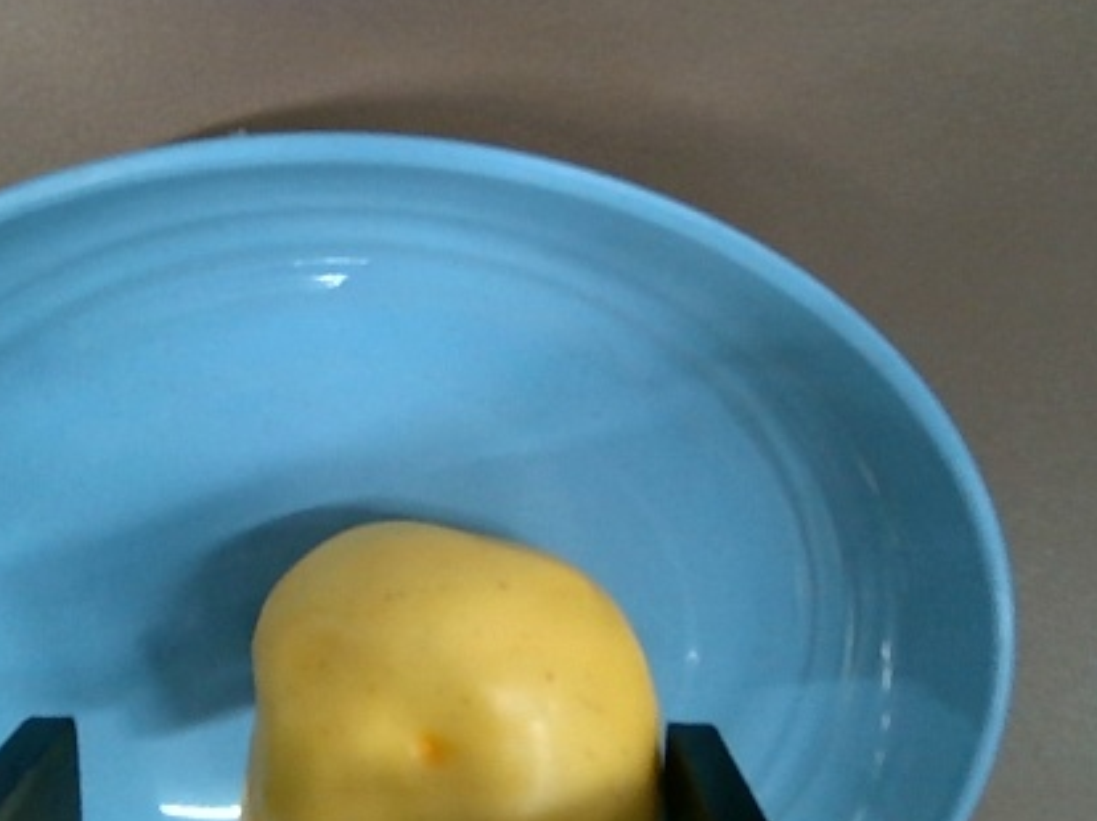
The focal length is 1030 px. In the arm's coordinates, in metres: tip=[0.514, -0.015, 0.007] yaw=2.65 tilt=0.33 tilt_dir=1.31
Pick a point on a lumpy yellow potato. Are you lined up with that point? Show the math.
Lumpy yellow potato: at (451, 809)
Going straight down, the gripper lands at: (379, 698)
Offset right in the picture ~ 0.008 m
Offset up in the picture ~ 0.023 m (as if seen from straight overhead; perspective puts the point's pixel below the landing spot)
Picture right, in the arm's axes = (cos(yaw), sin(yaw)) = (cos(2.65), sin(2.65)) = (-0.882, 0.472)
Picture up, in the arm's axes = (-sin(yaw), cos(yaw)) = (-0.472, -0.882)
Move = offset right * picture right + offset up * picture up = 0.008 * (-0.882, 0.472) + 0.023 * (-0.472, -0.882) = (-0.018, -0.017) m
Target = tip + move = (0.514, -0.015) + (-0.018, -0.017) = (0.496, -0.032) m
Length of the move = sqrt((-0.018)**2 + (-0.017)**2) = 0.025 m
Lined up (within 0.02 m)? 0.025 >= 0.02, so no
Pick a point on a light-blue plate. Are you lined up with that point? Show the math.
Light-blue plate: at (9, 478)
Going straight down, the gripper lands at: (379, 698)
Offset right in the picture ~ -0.051 m
Offset up in the picture ~ 0.050 m
Picture right, in the arm's axes = (cos(yaw), sin(yaw)) = (cos(2.65), sin(2.65)) = (-0.882, 0.472)
Picture up, in the arm's axes = (-sin(yaw), cos(yaw)) = (-0.472, -0.882)
Move = offset right * picture right + offset up * picture up = -0.051 * (-0.882, 0.472) + 0.050 * (-0.472, -0.882) = (0.021, -0.068) m
Target = tip + move = (0.514, -0.015) + (0.021, -0.068) = (0.535, -0.083) m
Length of the move = sqrt(0.021**2 + (-0.068)**2) = 0.071 m
Lined up (within 0.02 m)? 0.071 >= 0.02, so no
